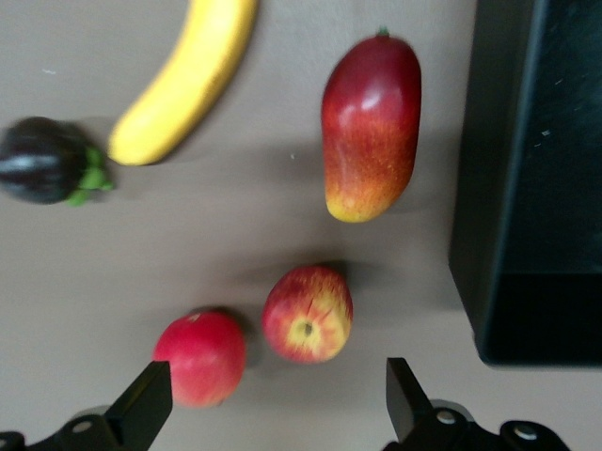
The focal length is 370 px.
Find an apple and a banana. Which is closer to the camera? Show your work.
Apple: pixel (308, 315), depth: about 26.0 cm
Banana: pixel (185, 82), depth: about 23.3 cm
Comparison: 23.3 < 26.0
Closer to the camera: banana
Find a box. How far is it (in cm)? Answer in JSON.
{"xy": [536, 179], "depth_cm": 27.2}
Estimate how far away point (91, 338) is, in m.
0.366
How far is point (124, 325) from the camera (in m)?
0.356
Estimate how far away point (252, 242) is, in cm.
31.1
